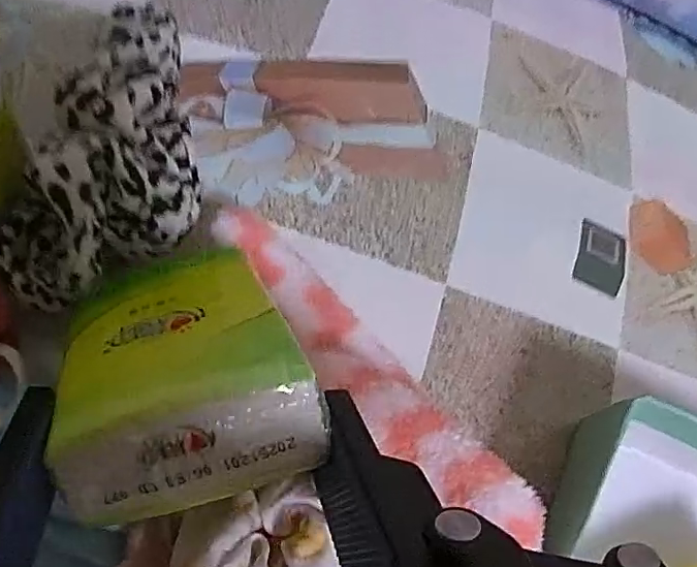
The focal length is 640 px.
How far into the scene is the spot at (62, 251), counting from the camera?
13 cm.
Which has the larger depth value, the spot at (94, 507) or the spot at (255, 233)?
The spot at (255, 233).
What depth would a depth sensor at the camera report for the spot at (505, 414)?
19 cm.
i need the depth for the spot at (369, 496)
9 cm.
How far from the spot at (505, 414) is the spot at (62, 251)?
13 cm.
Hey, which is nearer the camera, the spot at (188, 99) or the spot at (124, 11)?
The spot at (124, 11).
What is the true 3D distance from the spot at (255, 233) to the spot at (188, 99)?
7 cm.
